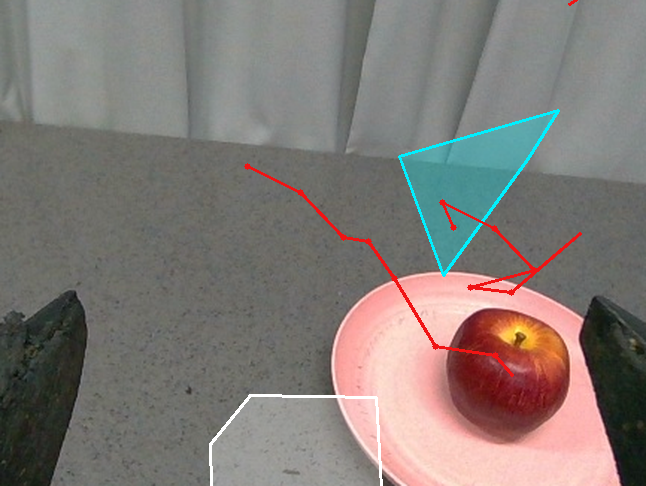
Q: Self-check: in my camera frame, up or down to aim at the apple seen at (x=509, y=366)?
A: Down
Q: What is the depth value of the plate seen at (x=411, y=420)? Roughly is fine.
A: 415 millimetres
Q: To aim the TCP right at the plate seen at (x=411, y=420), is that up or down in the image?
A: Down
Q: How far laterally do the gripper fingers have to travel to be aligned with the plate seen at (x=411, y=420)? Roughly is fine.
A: 86 millimetres to the right
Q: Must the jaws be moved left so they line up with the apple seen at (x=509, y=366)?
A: No
